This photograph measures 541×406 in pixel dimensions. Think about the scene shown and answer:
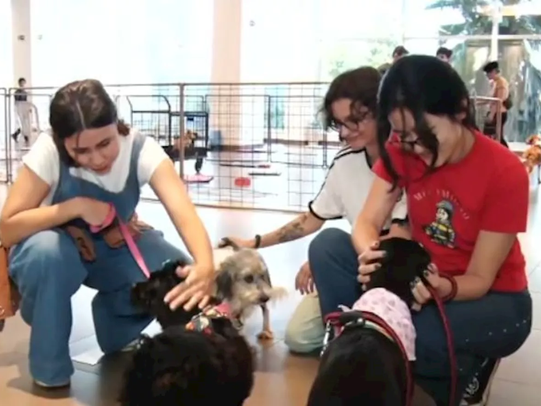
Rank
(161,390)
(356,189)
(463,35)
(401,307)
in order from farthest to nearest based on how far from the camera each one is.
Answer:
(463,35) → (356,189) → (401,307) → (161,390)

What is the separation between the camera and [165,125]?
34.0 ft

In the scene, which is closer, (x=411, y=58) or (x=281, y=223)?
(x=411, y=58)

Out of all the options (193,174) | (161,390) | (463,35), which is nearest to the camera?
(161,390)

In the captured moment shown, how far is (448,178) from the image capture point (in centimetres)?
165

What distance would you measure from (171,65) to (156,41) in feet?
1.85

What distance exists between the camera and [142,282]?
187cm

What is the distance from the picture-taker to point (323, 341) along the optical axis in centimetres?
220

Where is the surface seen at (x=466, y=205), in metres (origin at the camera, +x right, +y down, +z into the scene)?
(0.44, 0.01, 1.63)

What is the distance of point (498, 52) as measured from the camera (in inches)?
491

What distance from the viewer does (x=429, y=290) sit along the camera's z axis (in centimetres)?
153

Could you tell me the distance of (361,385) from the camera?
1.25m

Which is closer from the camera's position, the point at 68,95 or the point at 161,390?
the point at 161,390

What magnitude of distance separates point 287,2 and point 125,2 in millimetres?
3137

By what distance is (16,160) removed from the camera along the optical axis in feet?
28.4

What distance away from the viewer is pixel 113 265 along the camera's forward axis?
2094 millimetres

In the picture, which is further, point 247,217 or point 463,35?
point 463,35

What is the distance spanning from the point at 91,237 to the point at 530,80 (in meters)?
11.7

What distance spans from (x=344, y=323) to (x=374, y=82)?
0.76m

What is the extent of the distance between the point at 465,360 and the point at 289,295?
1.31 m

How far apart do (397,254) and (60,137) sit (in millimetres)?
894

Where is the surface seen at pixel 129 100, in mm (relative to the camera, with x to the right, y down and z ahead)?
(-1980, -1440, 10091)

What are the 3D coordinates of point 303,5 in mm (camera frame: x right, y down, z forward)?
(600, -3574, 13037)
